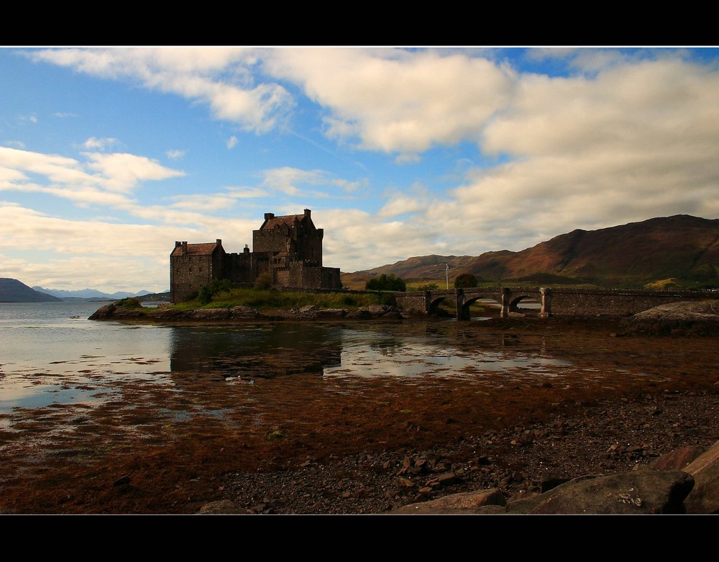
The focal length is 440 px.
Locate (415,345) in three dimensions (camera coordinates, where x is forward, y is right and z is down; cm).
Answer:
(3484, 443, 502)

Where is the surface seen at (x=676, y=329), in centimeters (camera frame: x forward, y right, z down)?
(3809, 2719, 420)

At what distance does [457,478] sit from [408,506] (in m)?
1.99

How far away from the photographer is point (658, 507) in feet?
17.1

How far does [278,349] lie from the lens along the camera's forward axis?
31.6m

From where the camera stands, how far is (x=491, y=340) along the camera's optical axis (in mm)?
38000

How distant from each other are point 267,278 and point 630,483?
7042cm

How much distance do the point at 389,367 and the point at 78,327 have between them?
5697 centimetres

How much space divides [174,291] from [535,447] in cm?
7831

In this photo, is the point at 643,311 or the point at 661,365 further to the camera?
the point at 643,311

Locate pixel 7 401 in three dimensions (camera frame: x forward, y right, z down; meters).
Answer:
(16.47, -13.06, 4.46)

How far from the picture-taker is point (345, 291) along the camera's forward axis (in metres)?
71.4

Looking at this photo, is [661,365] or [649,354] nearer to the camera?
[661,365]

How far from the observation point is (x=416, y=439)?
10.8 meters

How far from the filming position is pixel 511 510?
5.92m

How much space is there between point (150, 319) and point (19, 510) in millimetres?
66452

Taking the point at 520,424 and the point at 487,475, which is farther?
the point at 520,424

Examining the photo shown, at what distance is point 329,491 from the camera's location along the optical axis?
783 cm

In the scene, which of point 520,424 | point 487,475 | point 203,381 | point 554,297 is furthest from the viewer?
point 554,297

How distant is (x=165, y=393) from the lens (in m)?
17.3

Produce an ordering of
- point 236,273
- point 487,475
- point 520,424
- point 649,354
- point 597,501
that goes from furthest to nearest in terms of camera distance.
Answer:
point 236,273 → point 649,354 → point 520,424 → point 487,475 → point 597,501

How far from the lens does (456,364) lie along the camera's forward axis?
972 inches

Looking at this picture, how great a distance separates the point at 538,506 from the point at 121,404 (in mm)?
14393
